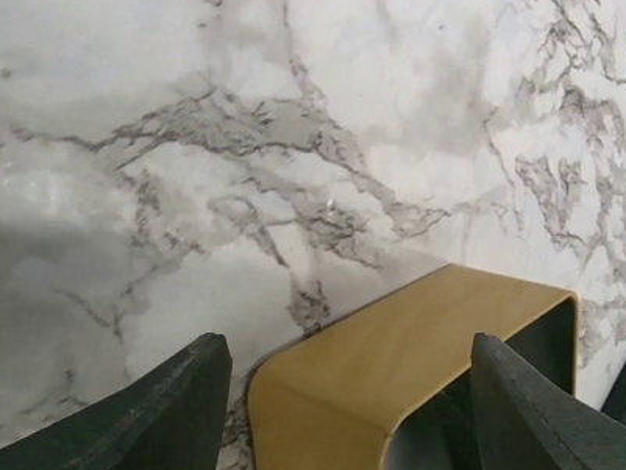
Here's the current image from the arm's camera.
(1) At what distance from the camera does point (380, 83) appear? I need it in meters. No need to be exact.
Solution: Approximately 0.22 meters.
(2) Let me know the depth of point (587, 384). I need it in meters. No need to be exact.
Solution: Close to 0.39 meters.
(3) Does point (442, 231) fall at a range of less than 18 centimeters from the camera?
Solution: nope
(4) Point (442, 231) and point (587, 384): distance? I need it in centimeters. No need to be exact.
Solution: It's about 20 centimeters.
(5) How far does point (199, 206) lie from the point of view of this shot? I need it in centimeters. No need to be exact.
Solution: The camera is 18 centimeters from point (199, 206).
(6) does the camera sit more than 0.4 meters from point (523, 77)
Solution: nope
